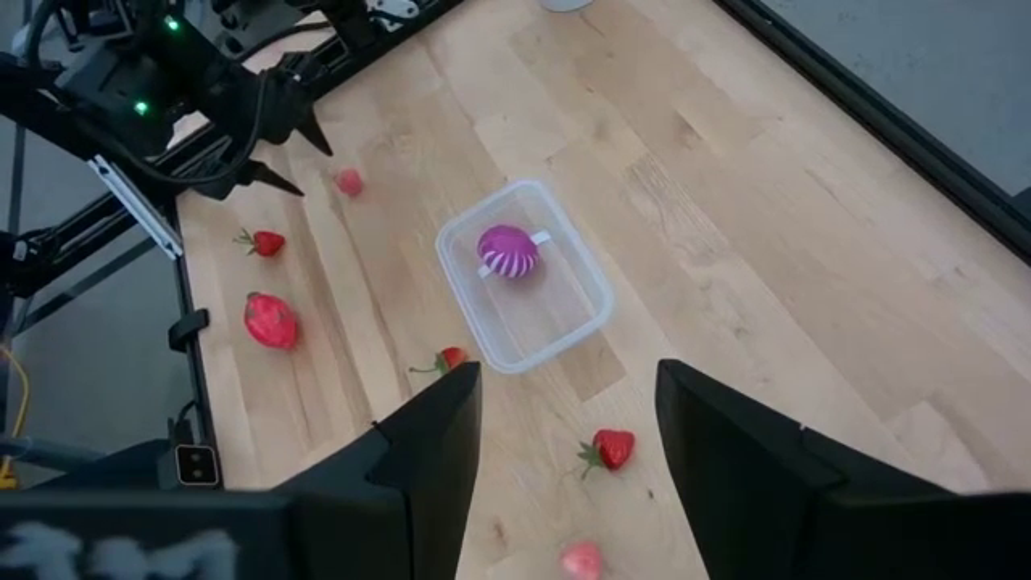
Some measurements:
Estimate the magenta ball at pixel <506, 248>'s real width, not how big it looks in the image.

Approximately 5.5cm

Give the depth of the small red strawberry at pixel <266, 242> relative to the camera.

Approximately 62.9cm

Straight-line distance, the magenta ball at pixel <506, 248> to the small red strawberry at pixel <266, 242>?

Approximately 32.9cm

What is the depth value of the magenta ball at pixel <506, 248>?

Approximately 48.5cm

